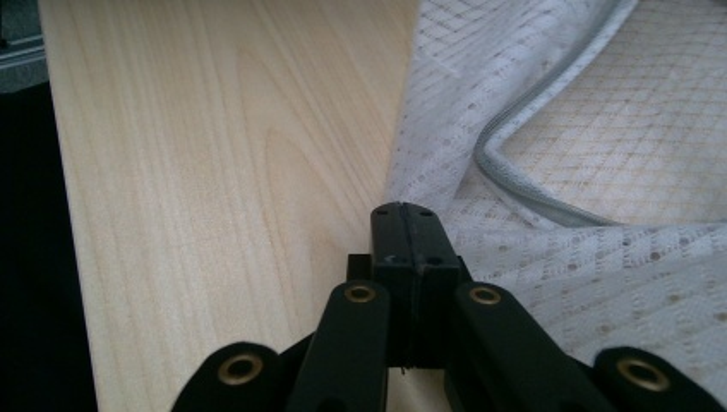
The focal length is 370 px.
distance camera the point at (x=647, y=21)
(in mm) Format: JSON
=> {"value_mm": 154}
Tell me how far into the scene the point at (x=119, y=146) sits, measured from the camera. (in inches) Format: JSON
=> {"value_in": 5.0}
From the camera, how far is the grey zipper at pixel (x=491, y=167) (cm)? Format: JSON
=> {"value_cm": 11.1}
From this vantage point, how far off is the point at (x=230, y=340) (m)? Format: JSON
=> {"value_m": 0.104}
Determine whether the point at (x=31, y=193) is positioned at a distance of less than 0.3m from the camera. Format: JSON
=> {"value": true}
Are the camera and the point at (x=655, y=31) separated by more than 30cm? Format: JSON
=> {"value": false}
